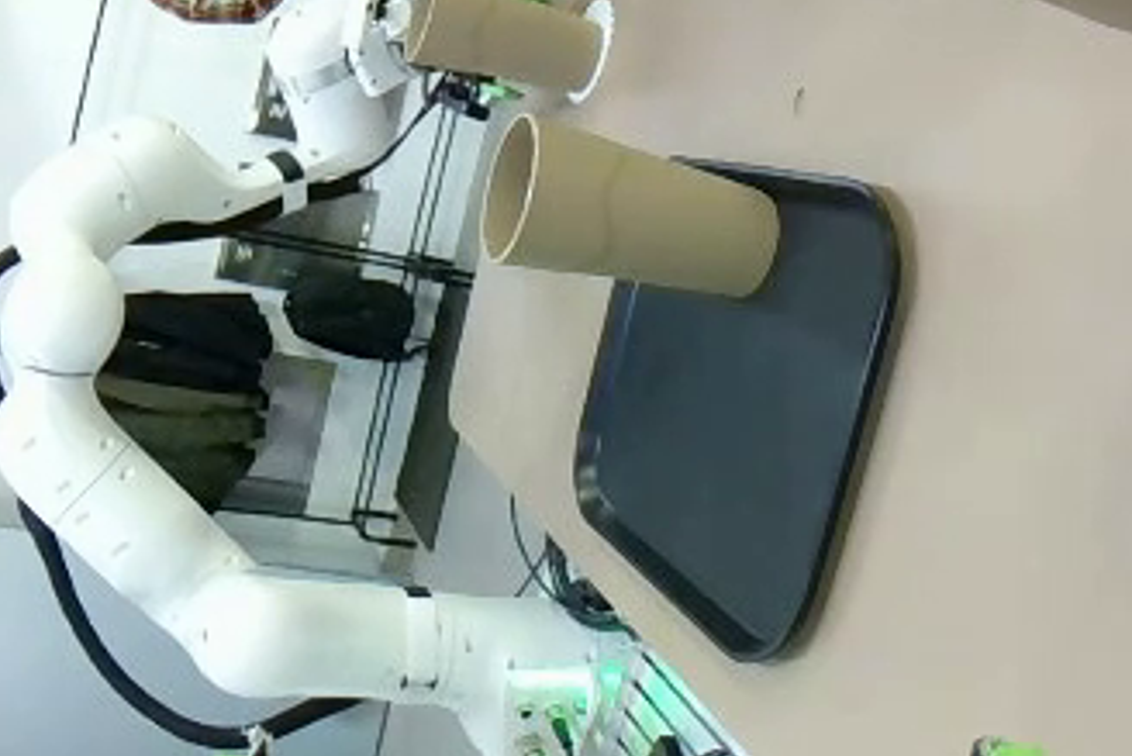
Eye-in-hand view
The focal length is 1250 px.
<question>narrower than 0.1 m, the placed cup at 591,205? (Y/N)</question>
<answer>Y</answer>
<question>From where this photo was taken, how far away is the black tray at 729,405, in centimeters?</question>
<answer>74.5 cm</answer>
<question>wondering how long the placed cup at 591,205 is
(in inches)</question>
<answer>6.8 in</answer>
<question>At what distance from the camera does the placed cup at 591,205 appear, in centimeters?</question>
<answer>66.0 cm</answer>
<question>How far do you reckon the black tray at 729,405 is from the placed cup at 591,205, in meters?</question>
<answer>0.158 m</answer>
